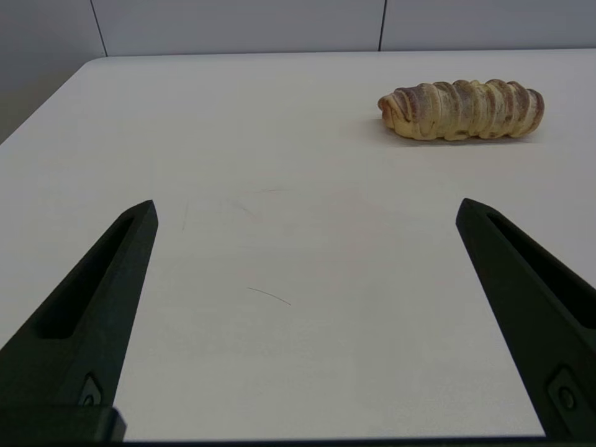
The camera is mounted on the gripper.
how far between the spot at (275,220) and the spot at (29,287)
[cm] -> 17.2cm.
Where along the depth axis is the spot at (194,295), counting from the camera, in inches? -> 9.8in.
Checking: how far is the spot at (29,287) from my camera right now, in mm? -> 252mm.
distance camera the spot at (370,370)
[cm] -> 21.1cm.
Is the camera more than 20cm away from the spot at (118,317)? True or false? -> False.
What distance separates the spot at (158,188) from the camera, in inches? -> 13.3in.
